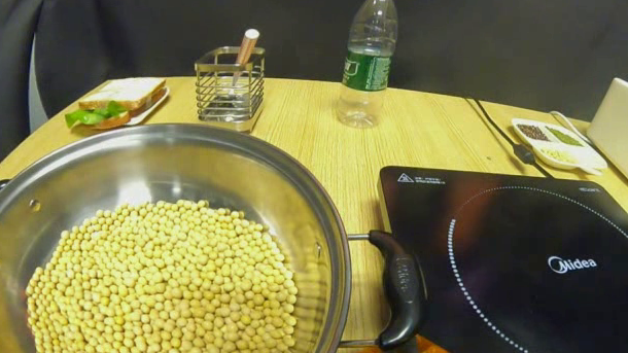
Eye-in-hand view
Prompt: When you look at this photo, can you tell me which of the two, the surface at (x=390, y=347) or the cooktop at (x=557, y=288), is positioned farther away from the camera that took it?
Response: I'd go with the cooktop at (x=557, y=288).

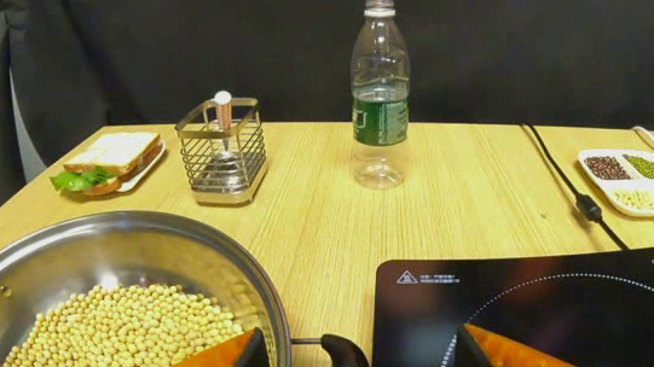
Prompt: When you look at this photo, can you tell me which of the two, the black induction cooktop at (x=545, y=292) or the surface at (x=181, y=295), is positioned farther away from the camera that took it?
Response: I'd go with the surface at (x=181, y=295).

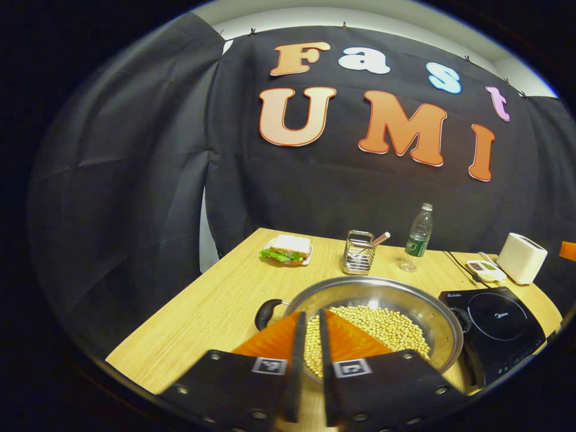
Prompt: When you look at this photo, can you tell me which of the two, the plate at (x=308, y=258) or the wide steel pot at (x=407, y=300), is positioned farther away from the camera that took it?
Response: I'd go with the plate.

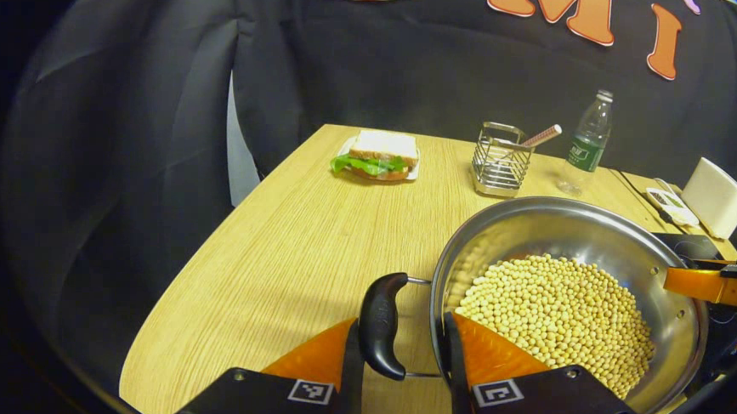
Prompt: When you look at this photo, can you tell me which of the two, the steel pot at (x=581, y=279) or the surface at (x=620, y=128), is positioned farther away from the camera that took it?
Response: I'd go with the surface at (x=620, y=128).

